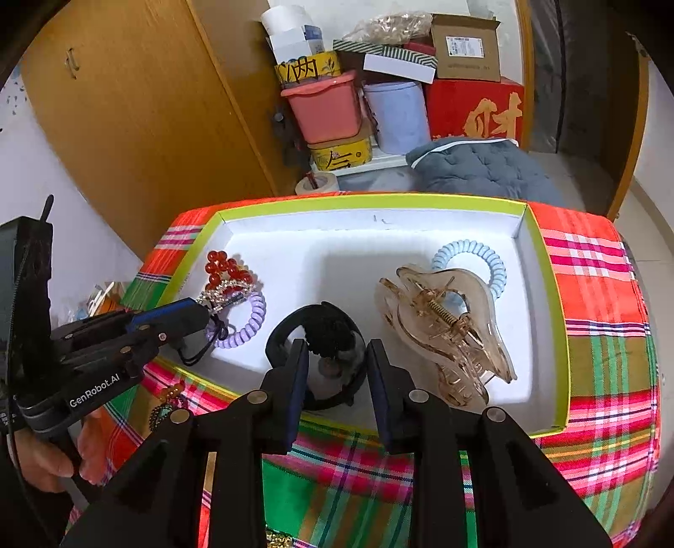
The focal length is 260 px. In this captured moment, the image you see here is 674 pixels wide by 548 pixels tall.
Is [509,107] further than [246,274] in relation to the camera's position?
Yes

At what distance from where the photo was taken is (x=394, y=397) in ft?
0.26

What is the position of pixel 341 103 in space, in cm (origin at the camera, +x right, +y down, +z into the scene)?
(1.8, -53.5, 63.6)

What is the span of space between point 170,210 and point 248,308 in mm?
751

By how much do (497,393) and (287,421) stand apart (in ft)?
0.38

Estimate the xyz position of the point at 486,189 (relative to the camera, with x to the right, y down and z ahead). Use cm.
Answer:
(34.3, -21.2, 48.7)

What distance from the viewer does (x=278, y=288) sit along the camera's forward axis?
19.7 cm

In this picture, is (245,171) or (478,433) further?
(245,171)

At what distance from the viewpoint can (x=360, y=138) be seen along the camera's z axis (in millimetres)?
738

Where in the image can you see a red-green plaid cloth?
(590, 295)

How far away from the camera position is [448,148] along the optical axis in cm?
63.5

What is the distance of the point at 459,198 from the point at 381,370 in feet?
0.45

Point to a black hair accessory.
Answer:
[324, 333]

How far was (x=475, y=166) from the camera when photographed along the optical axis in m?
0.55

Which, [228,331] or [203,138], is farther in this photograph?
[203,138]

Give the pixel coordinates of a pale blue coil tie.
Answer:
(484, 253)

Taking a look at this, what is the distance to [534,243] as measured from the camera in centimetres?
13.4

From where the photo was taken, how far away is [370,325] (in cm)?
16.0

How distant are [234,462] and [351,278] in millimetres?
148

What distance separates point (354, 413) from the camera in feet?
0.43
